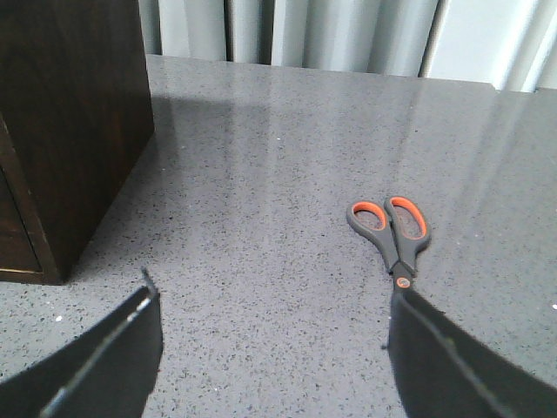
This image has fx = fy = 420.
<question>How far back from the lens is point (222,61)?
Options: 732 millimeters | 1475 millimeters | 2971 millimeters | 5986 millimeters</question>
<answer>732 millimeters</answer>
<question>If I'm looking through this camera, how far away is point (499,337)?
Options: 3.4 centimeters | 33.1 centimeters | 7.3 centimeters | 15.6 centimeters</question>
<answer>33.1 centimeters</answer>
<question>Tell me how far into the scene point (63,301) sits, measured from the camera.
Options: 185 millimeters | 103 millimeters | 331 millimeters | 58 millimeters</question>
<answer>331 millimeters</answer>
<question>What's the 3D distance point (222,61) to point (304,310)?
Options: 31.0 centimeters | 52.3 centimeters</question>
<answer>52.3 centimeters</answer>
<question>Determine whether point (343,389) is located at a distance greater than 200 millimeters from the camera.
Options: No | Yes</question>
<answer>Yes</answer>
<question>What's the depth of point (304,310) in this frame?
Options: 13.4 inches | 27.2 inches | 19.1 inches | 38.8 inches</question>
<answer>13.4 inches</answer>
